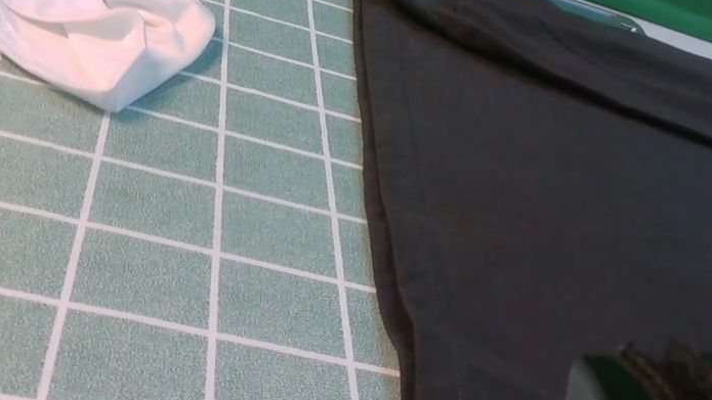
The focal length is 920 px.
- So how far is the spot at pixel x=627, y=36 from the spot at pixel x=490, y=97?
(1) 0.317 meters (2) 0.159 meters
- (2) 0.159 meters
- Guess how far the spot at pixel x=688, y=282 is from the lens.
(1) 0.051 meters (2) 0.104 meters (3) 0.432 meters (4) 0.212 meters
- (3) 0.432 meters
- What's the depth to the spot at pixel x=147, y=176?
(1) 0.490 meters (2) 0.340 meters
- (2) 0.340 meters
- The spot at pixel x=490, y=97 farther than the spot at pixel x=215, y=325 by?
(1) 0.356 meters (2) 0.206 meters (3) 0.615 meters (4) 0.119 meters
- (2) 0.206 meters
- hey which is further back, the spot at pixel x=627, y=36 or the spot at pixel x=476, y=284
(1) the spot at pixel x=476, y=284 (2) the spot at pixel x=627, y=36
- (2) the spot at pixel x=627, y=36
